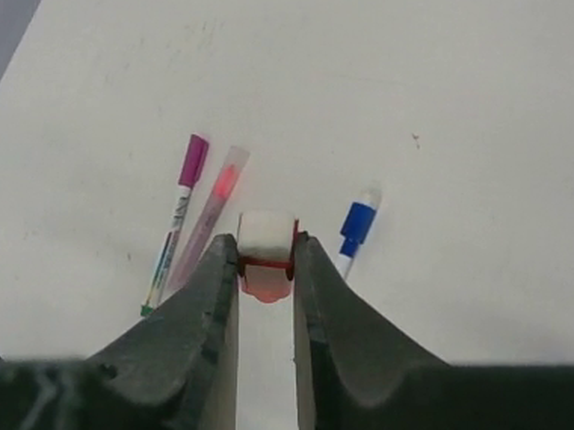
### Find the distance between the spot at pixel 111,47 and the camera. Use millimetres.
602

### Calculate the distance from the spot at pixel 246,230 to the spot at pixel 373,125. Use millimetres.
303

### Which is at less depth: the spot at pixel 455,325 or the spot at pixel 197,38?
spot at pixel 455,325

### What's the distance from my viewpoint to the spot at pixel 203,347 in millimetres?
85

### Has the spot at pixel 171,287 got more than 1000 mm of space between it and the camera? (yes/no)
no

### Depth estimate for the spot at pixel 373,125, please. Use millimetres.
430

### The spot at pixel 197,38 and the spot at pixel 171,287: distance in millimetres?
216

